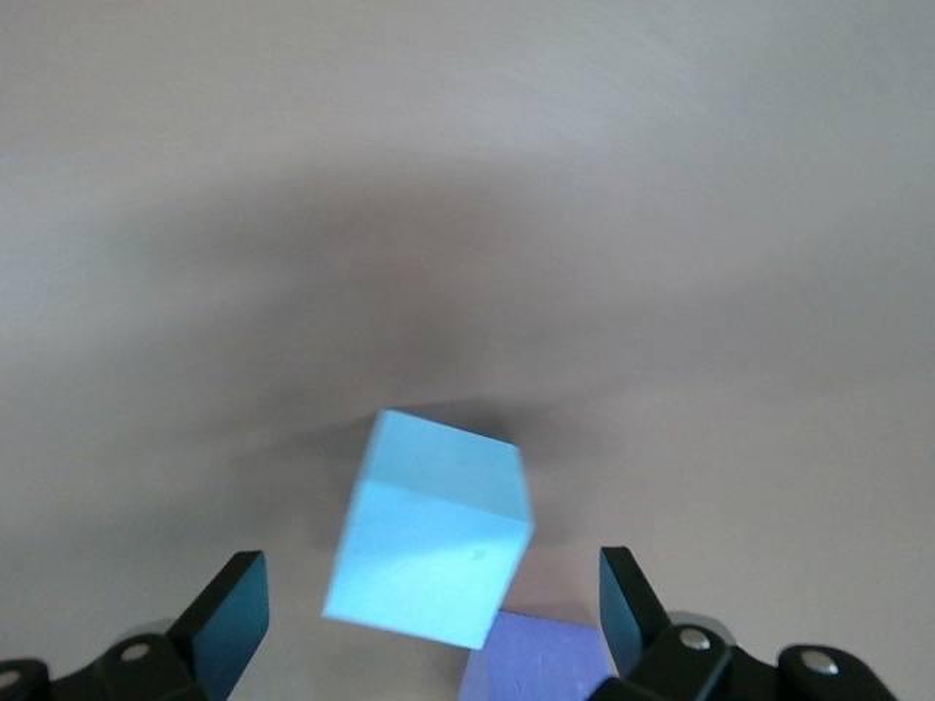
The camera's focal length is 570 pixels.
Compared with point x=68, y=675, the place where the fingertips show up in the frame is higher.
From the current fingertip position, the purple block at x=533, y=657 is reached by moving 1.6 inches to the right, 3.6 inches down and 3.4 inches forward.
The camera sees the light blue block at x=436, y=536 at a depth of 8.2 inches.
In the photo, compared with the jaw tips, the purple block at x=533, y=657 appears lower.
